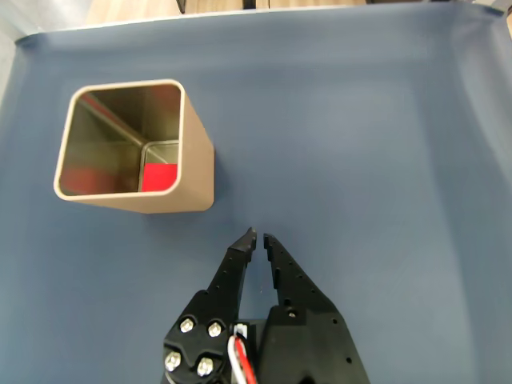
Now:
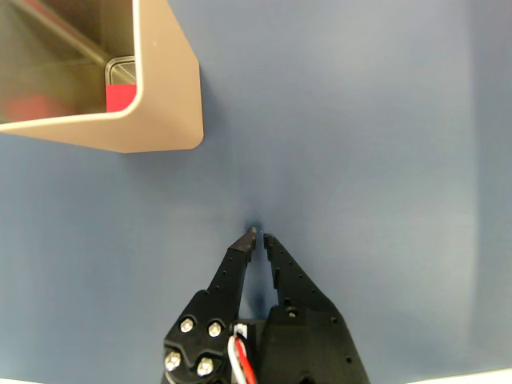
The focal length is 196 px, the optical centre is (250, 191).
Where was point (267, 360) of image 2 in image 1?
on the gripper
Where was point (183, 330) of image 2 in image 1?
on the gripper
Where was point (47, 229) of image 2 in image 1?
[66, 321]
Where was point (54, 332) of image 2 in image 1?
out of view
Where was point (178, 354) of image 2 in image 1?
on the gripper
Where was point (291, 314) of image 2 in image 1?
on the gripper
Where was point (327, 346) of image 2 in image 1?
on the gripper
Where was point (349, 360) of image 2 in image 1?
on the gripper
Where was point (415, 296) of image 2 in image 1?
out of view
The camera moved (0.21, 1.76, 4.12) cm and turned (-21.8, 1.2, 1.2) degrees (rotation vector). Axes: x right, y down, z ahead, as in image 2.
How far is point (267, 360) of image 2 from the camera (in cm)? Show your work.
Match in image 1: it moves with the camera, so can't triangulate
Depth by eye ≈ 6.6 cm
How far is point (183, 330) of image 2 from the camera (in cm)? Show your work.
Match in image 1: it moves with the camera, so can't triangulate
Depth by eye ≈ 7.6 cm
